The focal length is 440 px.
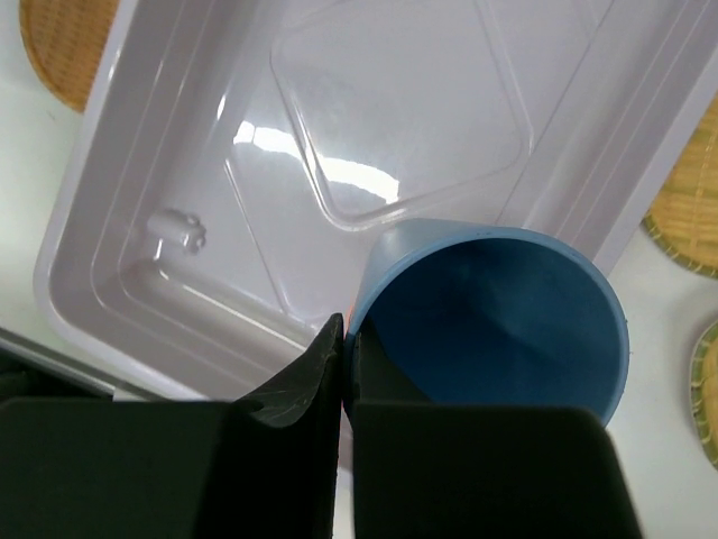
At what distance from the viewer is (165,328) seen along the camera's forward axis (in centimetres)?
40.3

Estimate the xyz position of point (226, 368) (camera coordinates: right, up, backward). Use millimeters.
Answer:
(-127, -91, -390)

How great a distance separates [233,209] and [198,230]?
4.2 centimetres

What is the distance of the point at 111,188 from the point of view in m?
0.364

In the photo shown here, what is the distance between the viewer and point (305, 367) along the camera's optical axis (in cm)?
9.6

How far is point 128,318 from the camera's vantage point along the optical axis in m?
0.393

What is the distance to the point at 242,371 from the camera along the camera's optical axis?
0.398 metres

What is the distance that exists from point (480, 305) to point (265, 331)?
0.938 feet

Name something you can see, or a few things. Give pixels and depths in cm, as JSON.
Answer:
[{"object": "blue cup", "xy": [494, 326], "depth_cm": 19.8}]

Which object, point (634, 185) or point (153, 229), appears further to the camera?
point (153, 229)

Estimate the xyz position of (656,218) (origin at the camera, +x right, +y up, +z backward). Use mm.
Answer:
(246, 41, -373)

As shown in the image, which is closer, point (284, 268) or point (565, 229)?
point (565, 229)

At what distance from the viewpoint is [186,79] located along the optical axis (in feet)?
1.252

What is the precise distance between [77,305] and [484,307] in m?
0.342

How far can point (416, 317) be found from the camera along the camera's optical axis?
0.228 m

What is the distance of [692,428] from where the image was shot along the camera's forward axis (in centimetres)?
40.9

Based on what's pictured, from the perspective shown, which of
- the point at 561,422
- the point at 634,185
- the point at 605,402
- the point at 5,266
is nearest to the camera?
the point at 561,422

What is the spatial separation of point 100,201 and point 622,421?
50.9 centimetres
